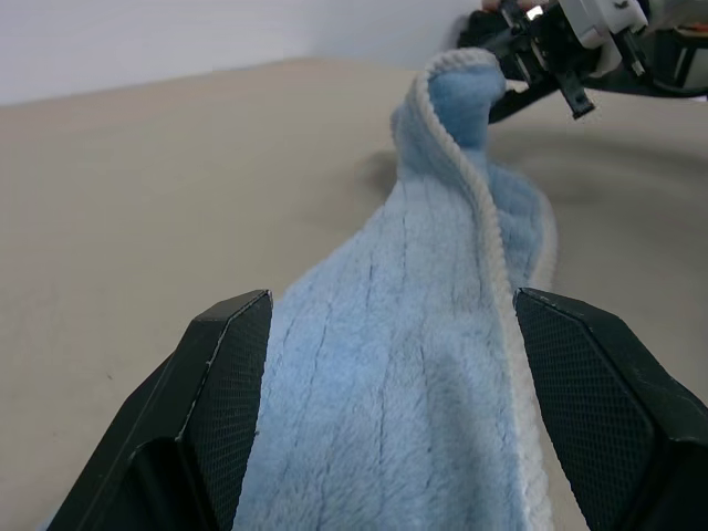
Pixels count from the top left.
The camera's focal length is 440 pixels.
Query: Does the spot at pixel (162, 399) or the spot at pixel (345, 446) sit farther from the camera?
Result: The spot at pixel (345, 446)
Query: Depth comparison between the spot at pixel (305, 391) and the spot at pixel (634, 420): which is farther?
Result: The spot at pixel (305, 391)
Query: distance from camera to the spot at pixel (134, 451) in mm?
Result: 57 mm
Query: Let me know the depth of the spot at pixel (240, 438). (Unit: mm)
Result: 78 mm
Query: Using depth, how far is the spot at pixel (634, 420) from the spot at pixel (635, 381) in mm?
Result: 6 mm
Query: For this image, determine the depth of the spot at pixel (635, 381). (Unit: mm)
Result: 64 mm
Query: The spot at pixel (134, 451) and the spot at pixel (345, 446): distance in mm?
Result: 76 mm
